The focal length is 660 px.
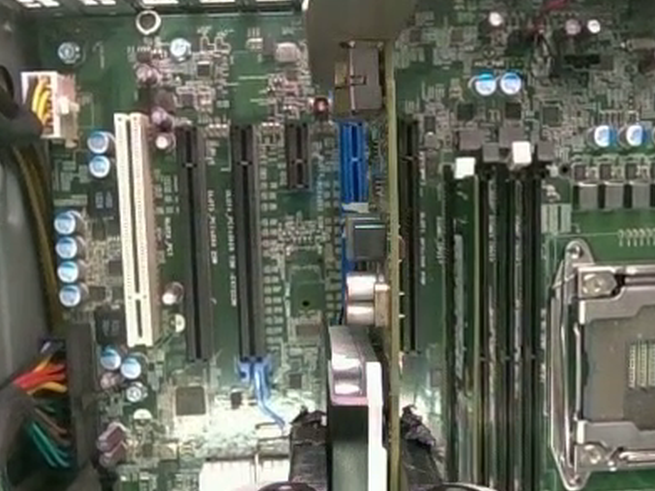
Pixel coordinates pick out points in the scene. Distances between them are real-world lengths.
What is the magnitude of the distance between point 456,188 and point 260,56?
89 millimetres

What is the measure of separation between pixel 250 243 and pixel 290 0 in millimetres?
92

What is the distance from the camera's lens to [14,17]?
0.237 meters

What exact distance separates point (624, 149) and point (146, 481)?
0.230m

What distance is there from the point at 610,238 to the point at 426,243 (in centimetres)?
7.3

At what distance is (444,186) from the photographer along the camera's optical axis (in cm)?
25.5

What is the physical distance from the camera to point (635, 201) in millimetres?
251

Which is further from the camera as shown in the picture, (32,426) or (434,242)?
(434,242)

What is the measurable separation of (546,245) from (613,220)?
28 mm

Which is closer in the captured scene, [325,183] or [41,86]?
[41,86]

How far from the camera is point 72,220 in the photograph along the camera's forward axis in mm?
244

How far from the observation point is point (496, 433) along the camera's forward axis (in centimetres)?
26.5

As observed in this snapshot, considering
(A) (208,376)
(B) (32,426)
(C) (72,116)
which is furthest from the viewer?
(A) (208,376)

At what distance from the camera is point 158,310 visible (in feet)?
0.830

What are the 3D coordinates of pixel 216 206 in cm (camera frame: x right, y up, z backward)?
(-4.3, 1.5, -25.4)

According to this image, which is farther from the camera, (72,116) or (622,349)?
(622,349)

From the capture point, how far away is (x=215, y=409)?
0.262 m

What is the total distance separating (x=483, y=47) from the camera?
0.251 m

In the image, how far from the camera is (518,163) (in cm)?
23.7

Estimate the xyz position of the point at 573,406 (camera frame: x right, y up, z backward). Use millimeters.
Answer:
(99, -65, -264)

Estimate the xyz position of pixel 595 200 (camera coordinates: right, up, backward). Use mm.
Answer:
(102, 17, -250)

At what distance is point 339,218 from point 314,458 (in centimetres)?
13.5

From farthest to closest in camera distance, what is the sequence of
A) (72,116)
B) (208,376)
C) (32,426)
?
(208,376) → (72,116) → (32,426)
